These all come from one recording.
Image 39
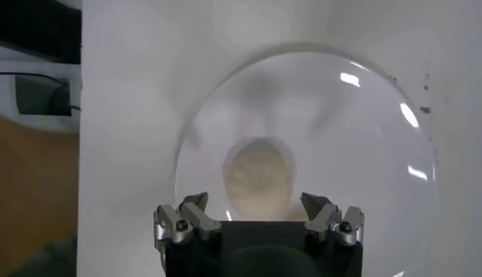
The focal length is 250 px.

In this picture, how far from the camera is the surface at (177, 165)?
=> about 28.8 cm
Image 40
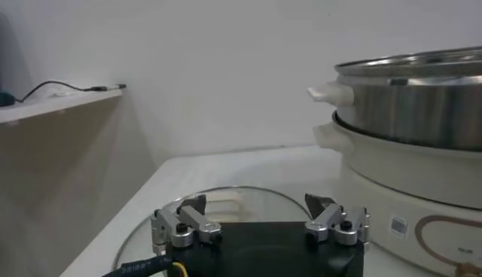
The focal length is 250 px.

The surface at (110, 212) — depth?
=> about 78.7 cm
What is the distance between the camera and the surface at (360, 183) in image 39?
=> about 31.3 cm
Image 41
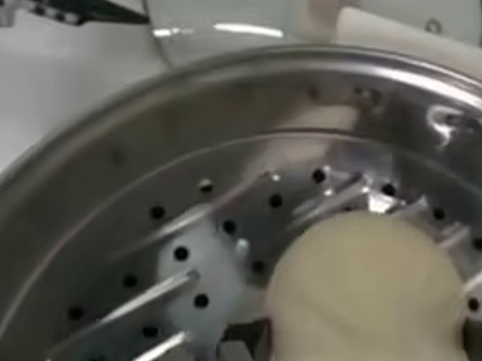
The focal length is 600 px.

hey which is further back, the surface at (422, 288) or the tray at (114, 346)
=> the tray at (114, 346)
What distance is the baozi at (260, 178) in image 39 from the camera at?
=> about 30.6 cm
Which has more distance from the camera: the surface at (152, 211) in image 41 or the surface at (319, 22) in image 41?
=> the surface at (319, 22) in image 41
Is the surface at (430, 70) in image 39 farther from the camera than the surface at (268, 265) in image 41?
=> yes
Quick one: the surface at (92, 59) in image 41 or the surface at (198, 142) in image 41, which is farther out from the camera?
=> the surface at (92, 59) in image 41
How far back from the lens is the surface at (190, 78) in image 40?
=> about 64.7 cm
